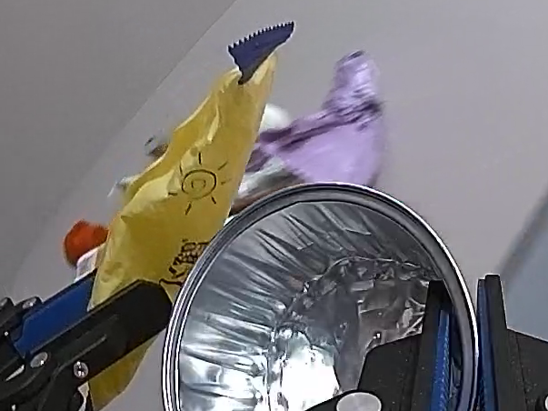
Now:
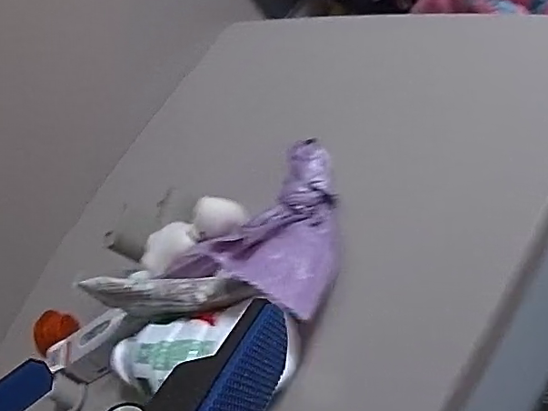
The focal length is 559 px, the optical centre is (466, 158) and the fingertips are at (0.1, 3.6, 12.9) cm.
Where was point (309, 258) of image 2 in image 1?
[354, 154]
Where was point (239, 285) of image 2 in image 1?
[283, 178]
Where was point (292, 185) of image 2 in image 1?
[338, 92]
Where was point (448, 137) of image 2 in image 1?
[493, 52]
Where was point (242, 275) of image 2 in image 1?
[288, 165]
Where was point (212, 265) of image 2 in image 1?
[260, 158]
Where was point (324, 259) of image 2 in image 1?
[368, 156]
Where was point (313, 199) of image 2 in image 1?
[359, 105]
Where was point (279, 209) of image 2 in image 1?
[325, 113]
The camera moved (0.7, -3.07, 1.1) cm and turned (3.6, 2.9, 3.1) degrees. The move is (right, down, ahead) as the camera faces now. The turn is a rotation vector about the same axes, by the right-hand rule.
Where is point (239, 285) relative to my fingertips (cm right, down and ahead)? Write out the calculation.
Match in image 1: (283, 178)
Lens distortion: too large to triangulate
Estimated depth: about 26.4 cm
Right of the camera: about -11.6 cm
Down from the camera: about 6.5 cm
Offset = (right, down, depth) - fingertips = (-11.6, 6.5, 26.4) - (0.1, 3.6, 12.9) = (-11.7, 2.9, 13.5) cm
Would closing now pinch that exact spot? no
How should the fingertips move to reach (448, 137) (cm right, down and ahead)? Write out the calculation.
Match in image 1: (493, 52)
Lens distortion: small
With the camera's turn undone = (493, 52) rotated by (-3.6, -2.9, -3.1) degrees = (460, 88)
Shift in y = 88 - 137 = -49 px
Pixels from centre = 88 - 158 = -70 px
Depth = (focal length * move down - pixels from centre * move ahead) / shift = (559 * (-3.07) - (-70) * 1.1) / (-49) = (-1716.13 - (-77)) / (-49) = -1639.13 / (-49) = 33.5 cm
Right of the camera = (x - centre x) * depth / focal length = (448 - 466) * 33.5 / 559 = -1.1 cm
Down from the camera = (y - centre y) * depth / focal length = (137 - 158) * 33.5 / 559 = -1.3 cm
Offset = (right, down, depth) - fingertips = (-1.1, -1.3, 33.5) - (0.1, 3.6, 12.9) = (-1.2, -4.9, 20.6) cm
Would closing now pinch that exact spot? no
